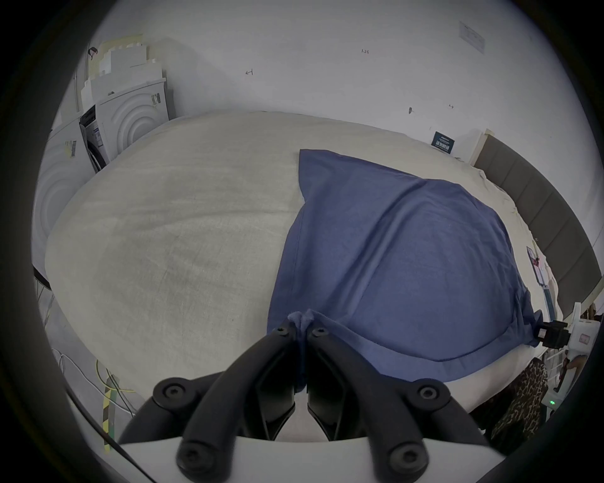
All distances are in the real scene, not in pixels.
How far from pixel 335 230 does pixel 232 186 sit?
0.648 feet

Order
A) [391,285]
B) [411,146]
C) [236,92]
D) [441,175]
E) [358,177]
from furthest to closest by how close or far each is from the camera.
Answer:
1. [236,92]
2. [411,146]
3. [441,175]
4. [358,177]
5. [391,285]

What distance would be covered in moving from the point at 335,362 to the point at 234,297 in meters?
0.142

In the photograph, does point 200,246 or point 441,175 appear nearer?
point 200,246

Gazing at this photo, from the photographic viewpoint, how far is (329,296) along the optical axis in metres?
0.188

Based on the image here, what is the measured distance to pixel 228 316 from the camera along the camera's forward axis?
0.532ft

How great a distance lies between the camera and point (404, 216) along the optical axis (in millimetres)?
281

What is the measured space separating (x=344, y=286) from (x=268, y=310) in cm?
8.8

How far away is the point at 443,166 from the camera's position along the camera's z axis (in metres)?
0.566

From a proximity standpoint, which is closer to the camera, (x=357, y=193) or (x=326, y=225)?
(x=326, y=225)

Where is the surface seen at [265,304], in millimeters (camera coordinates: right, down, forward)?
(-39, 65, 175)

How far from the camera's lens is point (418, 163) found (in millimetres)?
500

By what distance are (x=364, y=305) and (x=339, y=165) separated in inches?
11.72

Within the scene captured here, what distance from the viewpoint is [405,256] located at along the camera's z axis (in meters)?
0.235

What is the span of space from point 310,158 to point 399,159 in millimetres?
329

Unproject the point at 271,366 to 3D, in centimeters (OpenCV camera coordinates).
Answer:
(-1.3, 5.2, 6.3)

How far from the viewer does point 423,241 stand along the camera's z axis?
0.257m

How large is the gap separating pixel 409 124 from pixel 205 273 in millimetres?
1246

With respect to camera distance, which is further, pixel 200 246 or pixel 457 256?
pixel 457 256

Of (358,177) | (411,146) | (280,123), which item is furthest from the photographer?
(411,146)

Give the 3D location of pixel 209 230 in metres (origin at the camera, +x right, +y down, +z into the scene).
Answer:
(-0.131, -0.017, 0.228)

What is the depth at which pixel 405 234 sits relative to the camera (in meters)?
0.261

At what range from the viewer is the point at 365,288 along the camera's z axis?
0.197 metres
